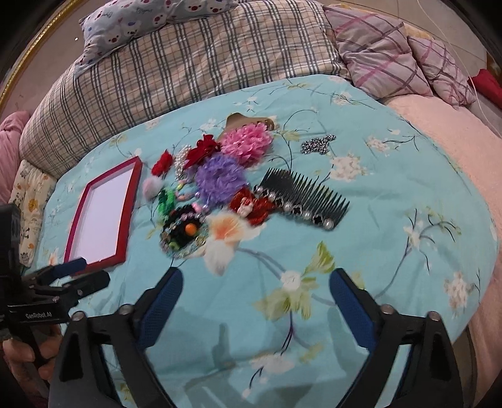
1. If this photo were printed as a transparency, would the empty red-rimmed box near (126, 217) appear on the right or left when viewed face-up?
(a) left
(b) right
a
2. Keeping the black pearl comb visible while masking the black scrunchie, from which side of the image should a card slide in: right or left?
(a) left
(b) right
a
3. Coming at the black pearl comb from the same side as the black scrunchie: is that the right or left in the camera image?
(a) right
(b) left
b
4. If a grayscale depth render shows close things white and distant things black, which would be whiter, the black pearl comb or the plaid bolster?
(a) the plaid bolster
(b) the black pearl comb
b
